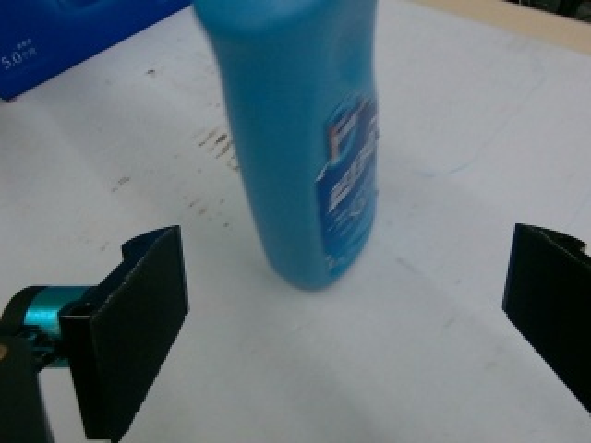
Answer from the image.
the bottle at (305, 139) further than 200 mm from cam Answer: no
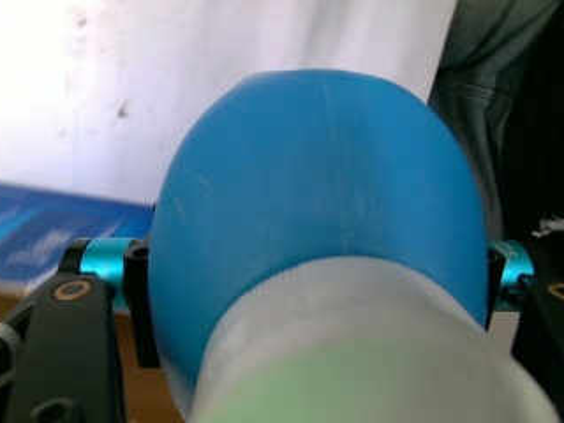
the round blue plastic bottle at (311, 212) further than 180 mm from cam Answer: no
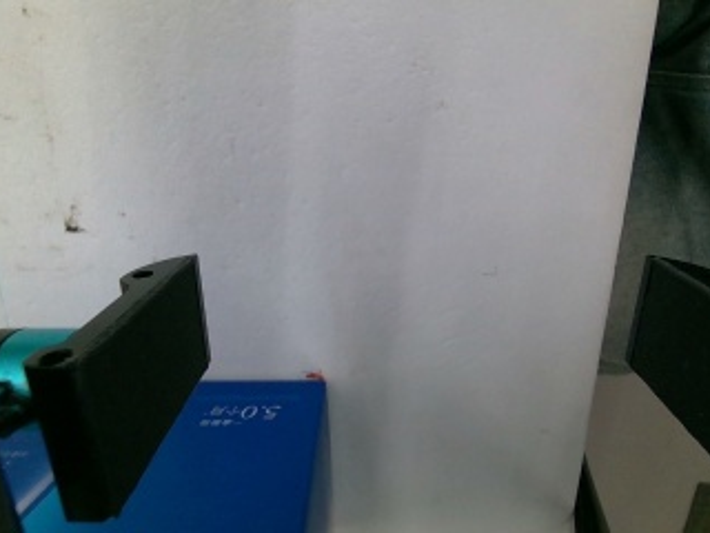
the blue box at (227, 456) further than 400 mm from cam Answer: no
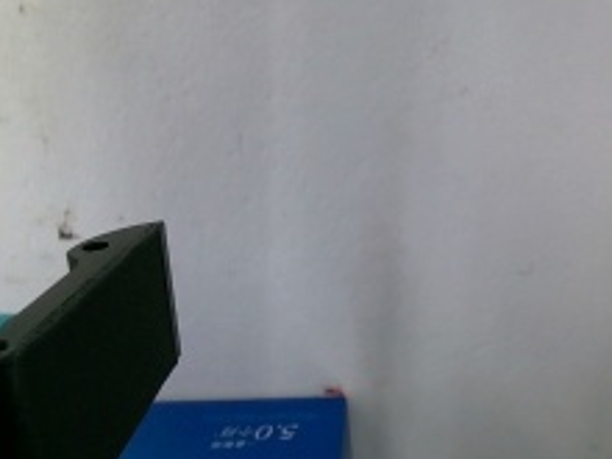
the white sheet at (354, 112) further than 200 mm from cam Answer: yes
